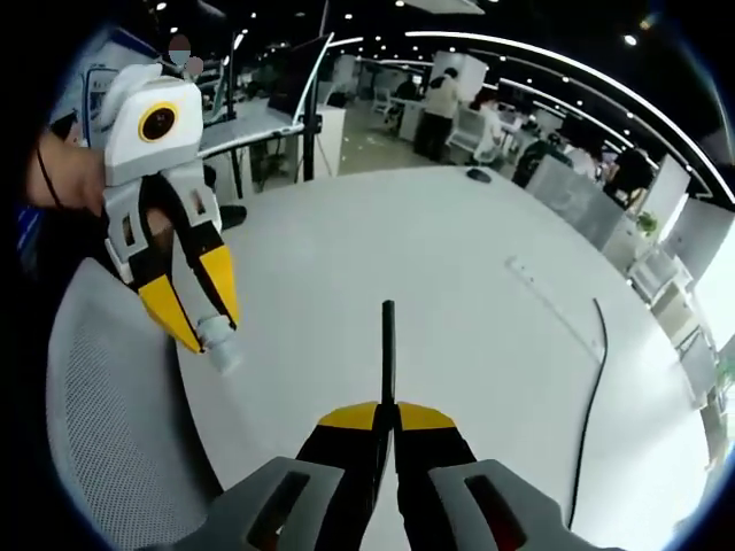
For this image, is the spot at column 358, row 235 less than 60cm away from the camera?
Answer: yep
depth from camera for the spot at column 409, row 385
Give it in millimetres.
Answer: 263mm
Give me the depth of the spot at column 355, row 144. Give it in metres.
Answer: 3.116m
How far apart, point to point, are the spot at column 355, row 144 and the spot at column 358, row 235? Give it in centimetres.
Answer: 335.3cm
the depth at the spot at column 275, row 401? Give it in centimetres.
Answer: 22.3cm
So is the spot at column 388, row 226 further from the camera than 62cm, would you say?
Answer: nope
